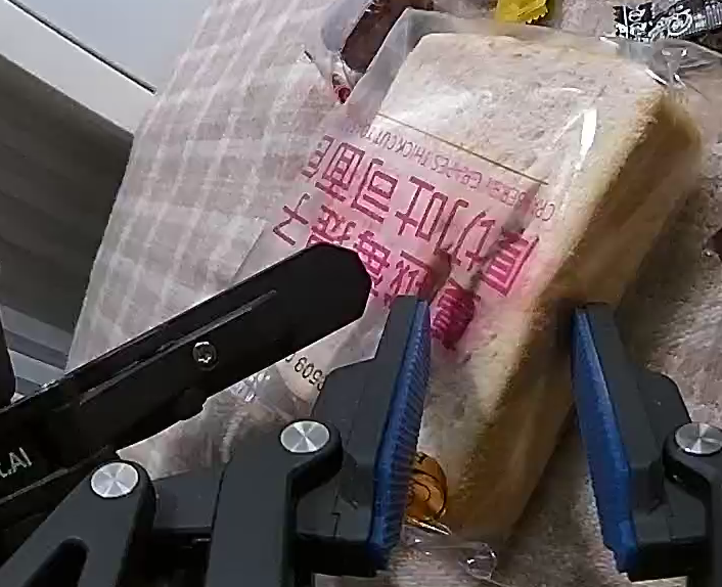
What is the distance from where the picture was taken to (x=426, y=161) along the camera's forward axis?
0.135 m

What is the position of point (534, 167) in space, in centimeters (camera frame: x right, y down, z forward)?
(3.4, -2.5, 11.8)

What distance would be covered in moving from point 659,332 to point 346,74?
0.159 m

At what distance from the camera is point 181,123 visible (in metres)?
0.389

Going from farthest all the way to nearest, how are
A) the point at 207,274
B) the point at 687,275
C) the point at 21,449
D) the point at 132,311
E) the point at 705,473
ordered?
the point at 132,311 → the point at 207,274 → the point at 687,275 → the point at 21,449 → the point at 705,473

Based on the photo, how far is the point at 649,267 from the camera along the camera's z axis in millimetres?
133

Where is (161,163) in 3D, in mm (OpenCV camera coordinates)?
(-133, -79, 393)

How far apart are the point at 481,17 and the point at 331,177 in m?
0.106

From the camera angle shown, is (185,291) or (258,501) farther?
(185,291)

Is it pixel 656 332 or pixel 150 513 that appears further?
pixel 656 332

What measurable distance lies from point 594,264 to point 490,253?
0.067ft

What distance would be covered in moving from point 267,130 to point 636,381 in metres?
0.235

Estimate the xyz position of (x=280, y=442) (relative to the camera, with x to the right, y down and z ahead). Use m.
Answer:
(-0.012, 0.021, 0.086)

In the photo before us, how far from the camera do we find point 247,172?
0.963 feet

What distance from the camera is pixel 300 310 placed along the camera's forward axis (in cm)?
13.4

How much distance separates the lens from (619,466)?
3.01 inches

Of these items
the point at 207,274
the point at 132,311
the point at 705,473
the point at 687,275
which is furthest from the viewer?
the point at 132,311

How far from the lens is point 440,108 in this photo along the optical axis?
13.7 centimetres

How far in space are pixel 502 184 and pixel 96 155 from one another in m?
0.486

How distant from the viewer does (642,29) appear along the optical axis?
0.482 feet

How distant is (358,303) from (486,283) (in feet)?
0.095

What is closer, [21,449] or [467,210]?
[21,449]

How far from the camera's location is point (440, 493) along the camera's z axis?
11.9 centimetres
